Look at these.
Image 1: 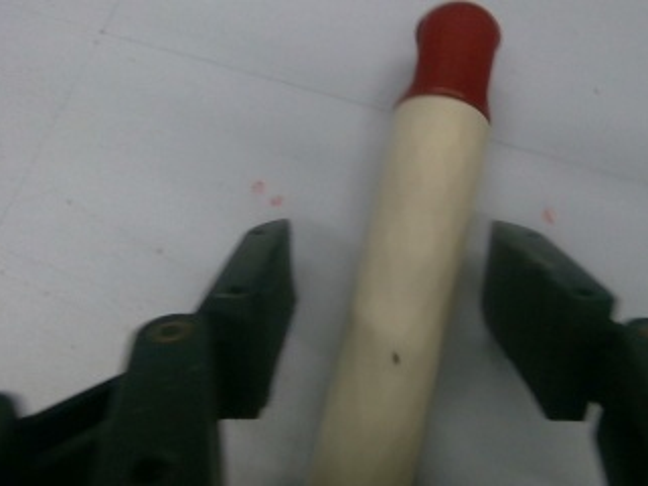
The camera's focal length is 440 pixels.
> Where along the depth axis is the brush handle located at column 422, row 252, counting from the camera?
95 millimeters
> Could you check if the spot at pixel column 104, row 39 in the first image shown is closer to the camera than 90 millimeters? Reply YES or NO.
NO
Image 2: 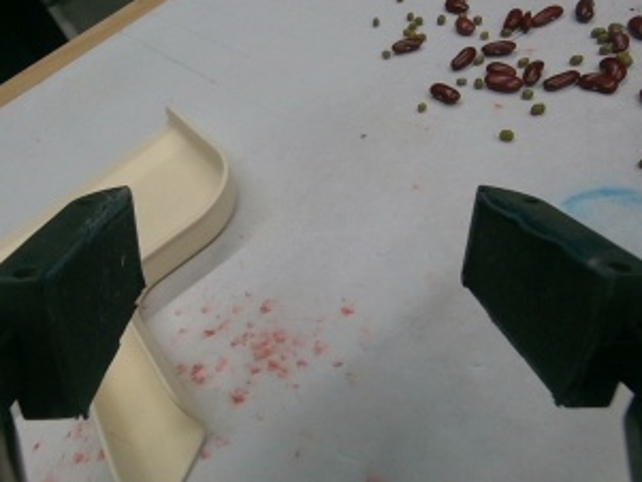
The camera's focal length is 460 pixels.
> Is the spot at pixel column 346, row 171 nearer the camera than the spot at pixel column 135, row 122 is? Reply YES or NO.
YES
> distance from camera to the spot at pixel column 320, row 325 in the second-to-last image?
109 millimeters
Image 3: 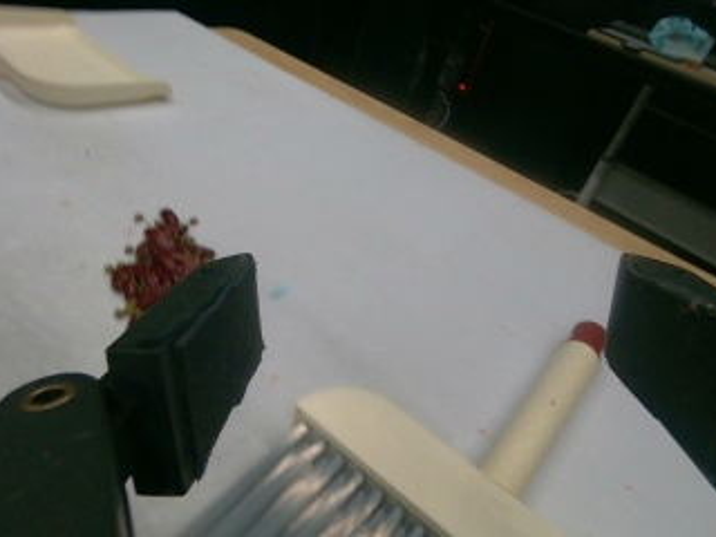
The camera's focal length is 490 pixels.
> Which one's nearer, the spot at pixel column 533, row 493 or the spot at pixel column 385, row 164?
The spot at pixel column 533, row 493
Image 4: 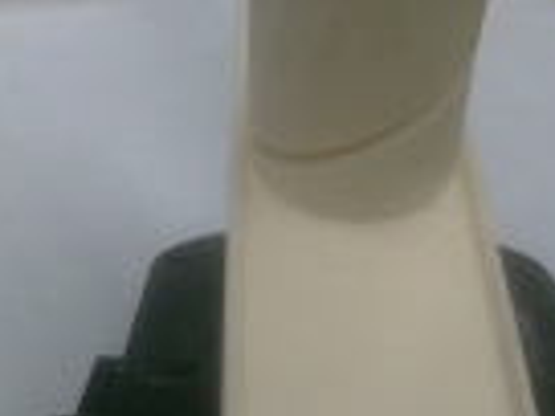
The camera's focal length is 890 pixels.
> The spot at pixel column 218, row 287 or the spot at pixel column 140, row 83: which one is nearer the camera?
The spot at pixel column 218, row 287
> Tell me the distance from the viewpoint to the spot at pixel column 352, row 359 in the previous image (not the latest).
249 millimeters
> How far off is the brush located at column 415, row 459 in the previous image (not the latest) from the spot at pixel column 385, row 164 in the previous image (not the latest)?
293 millimeters
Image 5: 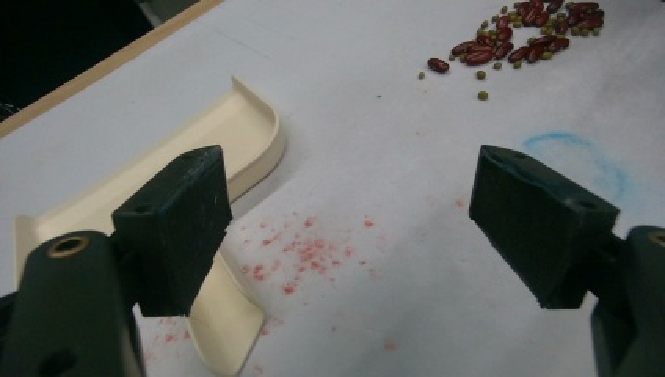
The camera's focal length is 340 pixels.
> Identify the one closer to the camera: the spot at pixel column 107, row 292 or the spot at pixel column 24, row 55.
The spot at pixel column 107, row 292
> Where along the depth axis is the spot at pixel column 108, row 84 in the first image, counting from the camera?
129 millimeters
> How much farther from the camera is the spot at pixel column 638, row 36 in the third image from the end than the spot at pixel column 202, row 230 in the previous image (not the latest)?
945 millimeters
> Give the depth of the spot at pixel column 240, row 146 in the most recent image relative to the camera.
232 millimeters
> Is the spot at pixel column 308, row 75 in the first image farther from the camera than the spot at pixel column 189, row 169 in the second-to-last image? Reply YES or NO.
NO
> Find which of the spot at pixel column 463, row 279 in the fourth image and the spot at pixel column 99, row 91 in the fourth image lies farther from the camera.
The spot at pixel column 99, row 91 in the fourth image
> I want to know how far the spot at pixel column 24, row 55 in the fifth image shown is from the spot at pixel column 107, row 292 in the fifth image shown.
1857 millimeters
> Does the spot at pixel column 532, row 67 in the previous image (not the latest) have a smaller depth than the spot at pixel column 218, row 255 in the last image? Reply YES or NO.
NO
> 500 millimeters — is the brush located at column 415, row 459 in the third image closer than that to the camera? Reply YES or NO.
YES
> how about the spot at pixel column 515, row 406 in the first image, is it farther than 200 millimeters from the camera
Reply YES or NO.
NO
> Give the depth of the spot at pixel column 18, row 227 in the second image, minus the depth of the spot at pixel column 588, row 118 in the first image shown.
129 millimeters
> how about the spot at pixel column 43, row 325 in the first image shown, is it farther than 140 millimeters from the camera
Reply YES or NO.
NO
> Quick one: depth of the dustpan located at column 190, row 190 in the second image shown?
233 millimeters
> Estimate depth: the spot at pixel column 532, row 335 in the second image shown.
92 millimeters
